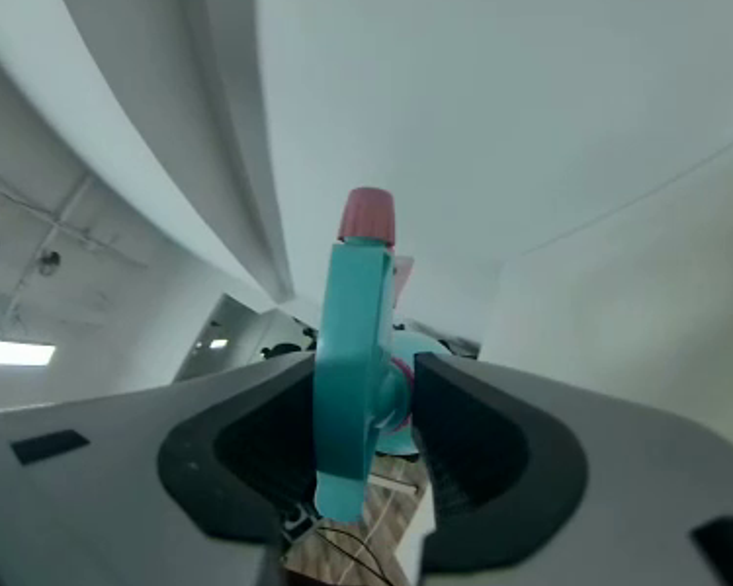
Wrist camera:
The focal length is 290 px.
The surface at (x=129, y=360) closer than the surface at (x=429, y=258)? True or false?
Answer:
False
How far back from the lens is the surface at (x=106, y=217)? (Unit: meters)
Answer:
Around 2.04 meters
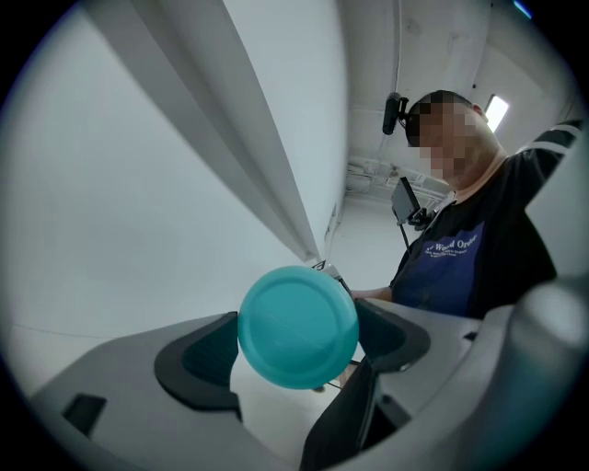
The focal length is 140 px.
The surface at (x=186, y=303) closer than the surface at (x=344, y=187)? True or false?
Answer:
True
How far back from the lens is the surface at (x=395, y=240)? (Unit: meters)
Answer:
Around 2.26 meters
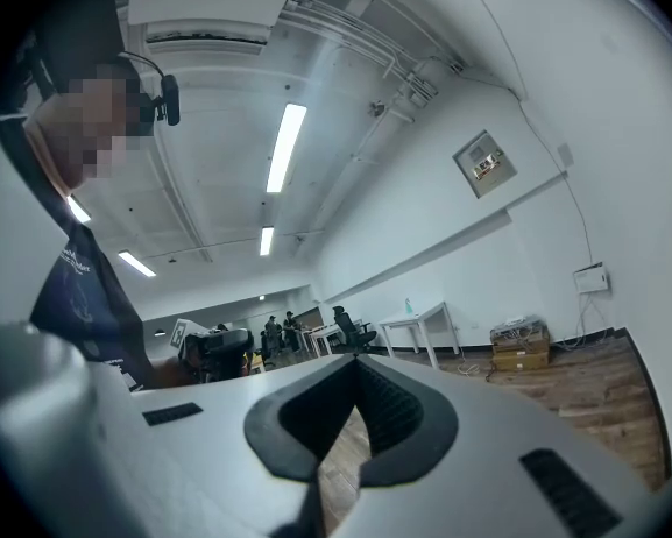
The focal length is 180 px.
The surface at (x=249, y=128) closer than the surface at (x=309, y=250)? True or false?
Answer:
True
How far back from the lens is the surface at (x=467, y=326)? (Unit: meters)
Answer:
Around 1.76 meters
